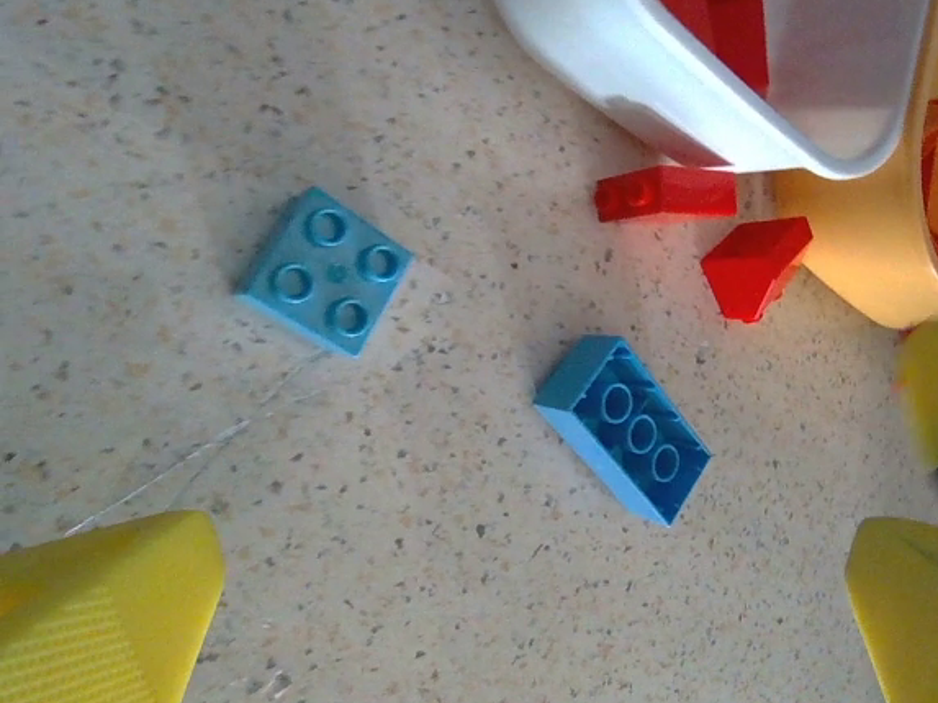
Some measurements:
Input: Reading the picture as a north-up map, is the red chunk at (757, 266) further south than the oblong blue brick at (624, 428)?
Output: No.
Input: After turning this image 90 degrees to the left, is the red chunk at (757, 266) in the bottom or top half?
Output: Top.
